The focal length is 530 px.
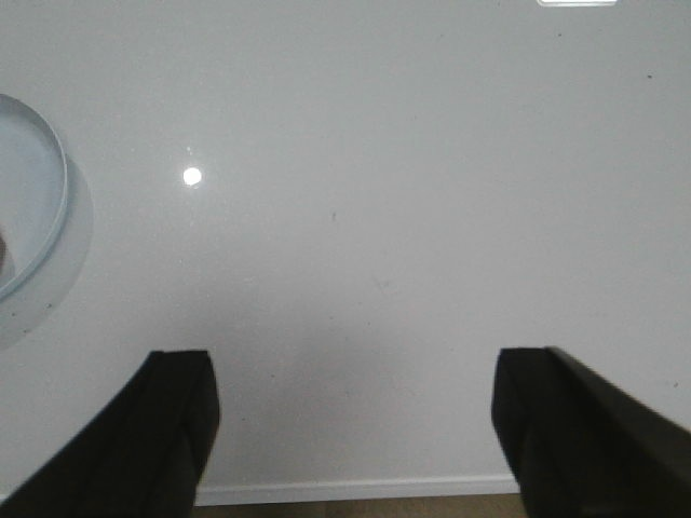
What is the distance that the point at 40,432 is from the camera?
32.6 centimetres

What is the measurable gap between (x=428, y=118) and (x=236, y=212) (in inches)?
6.48

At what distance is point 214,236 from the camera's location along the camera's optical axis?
1.233ft

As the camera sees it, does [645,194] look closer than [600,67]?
Yes

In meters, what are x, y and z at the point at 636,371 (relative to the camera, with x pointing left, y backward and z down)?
(-0.187, -0.340, 0.079)

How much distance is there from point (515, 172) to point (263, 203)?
188 millimetres

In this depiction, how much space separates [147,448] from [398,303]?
0.285m

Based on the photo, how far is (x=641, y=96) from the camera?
16.66 inches

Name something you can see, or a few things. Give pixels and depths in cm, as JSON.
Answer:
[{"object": "plate", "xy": [38, 205], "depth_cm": 38.5}]

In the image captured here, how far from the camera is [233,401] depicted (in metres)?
0.332

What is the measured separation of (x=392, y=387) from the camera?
336 mm

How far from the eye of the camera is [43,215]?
0.382 meters

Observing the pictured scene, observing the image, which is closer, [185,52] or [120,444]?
[120,444]

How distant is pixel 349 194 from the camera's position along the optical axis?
38.9 cm

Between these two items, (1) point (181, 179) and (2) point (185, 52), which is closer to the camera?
(1) point (181, 179)

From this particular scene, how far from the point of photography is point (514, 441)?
0.095 metres

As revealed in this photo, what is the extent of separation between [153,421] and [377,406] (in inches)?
10.24

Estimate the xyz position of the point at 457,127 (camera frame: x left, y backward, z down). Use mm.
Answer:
(-89, -412, -92)
